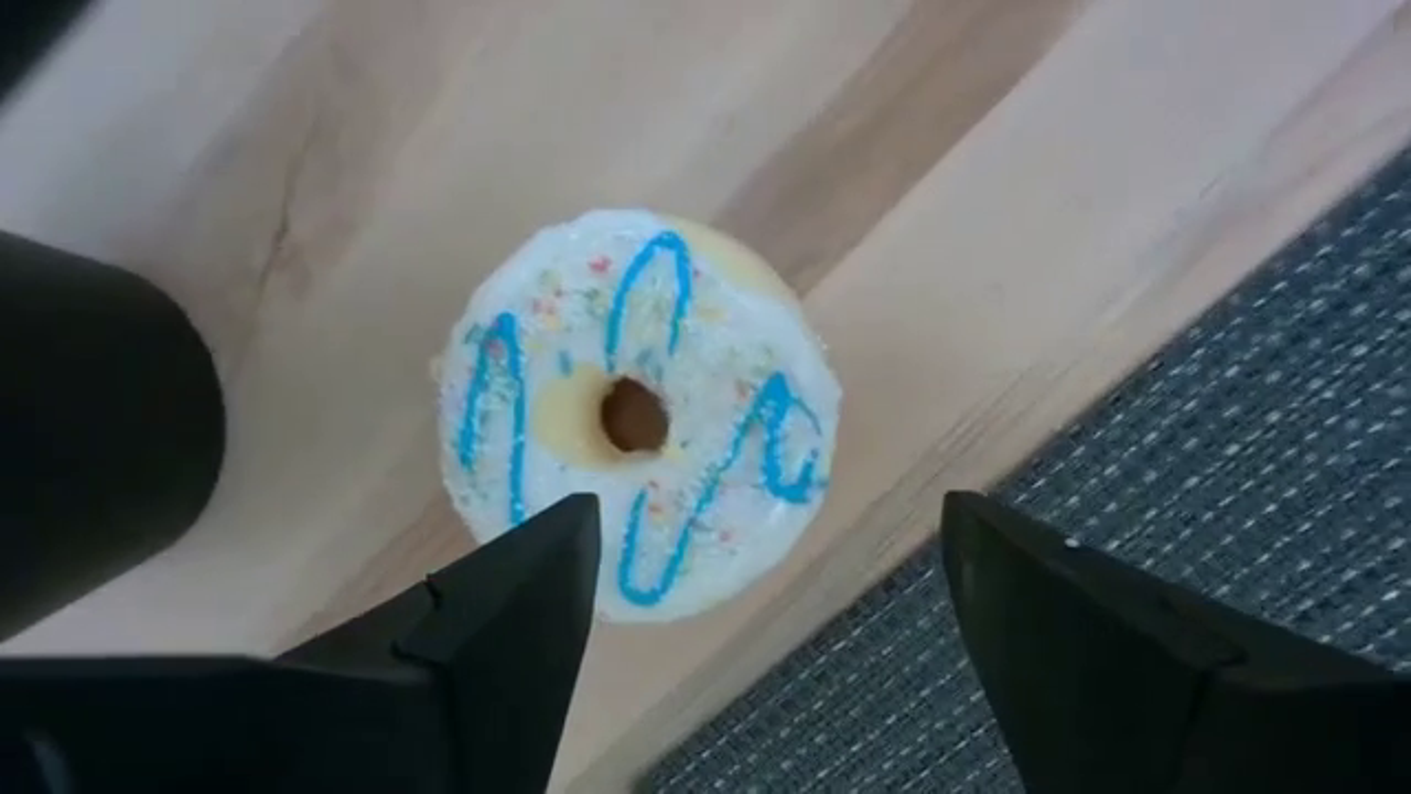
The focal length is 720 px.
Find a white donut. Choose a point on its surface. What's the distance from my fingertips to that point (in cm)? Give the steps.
Where the fingertips would meet: pixel (776, 530), depth ≈ 11.0 cm
White donut: pixel (633, 298), depth ≈ 13.5 cm
Ahead = object depth − fingertip depth = 13.5 − 11.0 = 2.5 cm
Right of the fingertips ≈ -2.5 cm
Down from the fingertips ≈ -3.9 cm
Distance = √(ahead² + right² + down²) = √(2.5² + (-2.5)² + (-3.9)²) = 5.3 cm
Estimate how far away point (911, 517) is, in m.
0.161
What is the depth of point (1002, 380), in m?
0.156
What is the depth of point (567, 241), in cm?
13.8
